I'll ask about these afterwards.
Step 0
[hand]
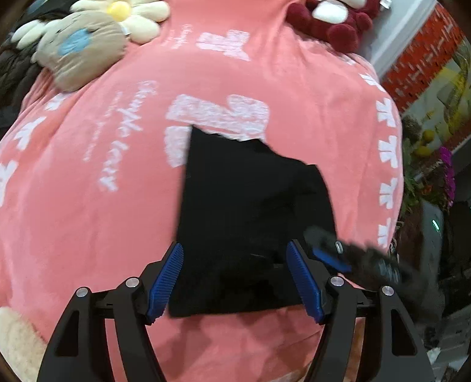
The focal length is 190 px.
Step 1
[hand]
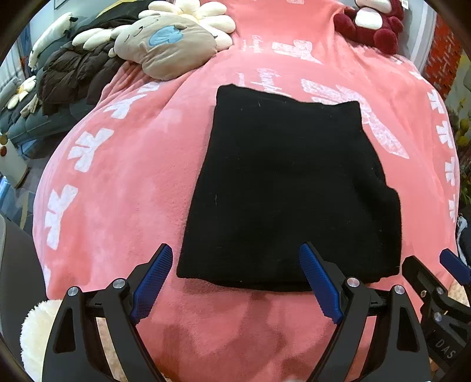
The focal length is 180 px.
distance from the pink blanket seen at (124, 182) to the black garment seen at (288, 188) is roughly 21.3 cm
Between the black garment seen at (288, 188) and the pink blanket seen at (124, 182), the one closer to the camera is the black garment.
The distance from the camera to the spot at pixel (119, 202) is 20.1 cm.
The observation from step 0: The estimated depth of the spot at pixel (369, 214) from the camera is 48.7 cm.
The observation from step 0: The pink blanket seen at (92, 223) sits 19.3 cm from the camera.
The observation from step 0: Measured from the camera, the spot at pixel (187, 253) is 19.6 cm away.
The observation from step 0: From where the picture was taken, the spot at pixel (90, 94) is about 31.6 cm away.
